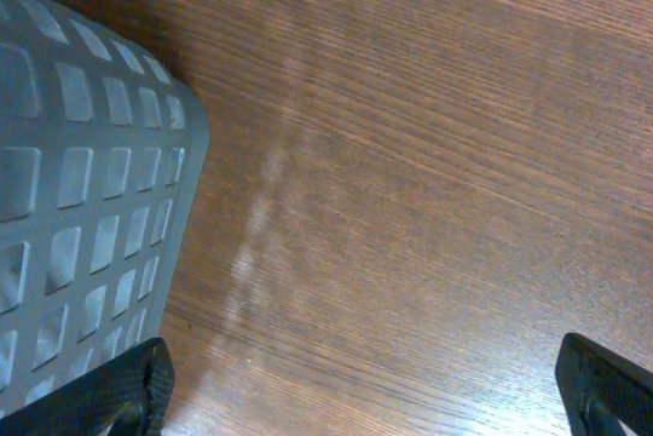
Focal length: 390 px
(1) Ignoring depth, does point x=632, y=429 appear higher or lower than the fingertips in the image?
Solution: Lower.
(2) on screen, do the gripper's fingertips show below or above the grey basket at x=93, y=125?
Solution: Below.
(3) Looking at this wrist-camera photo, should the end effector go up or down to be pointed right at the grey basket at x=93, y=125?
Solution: Up.
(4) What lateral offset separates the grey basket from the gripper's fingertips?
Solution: Left 106 mm.
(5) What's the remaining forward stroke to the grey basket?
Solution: 82 mm.
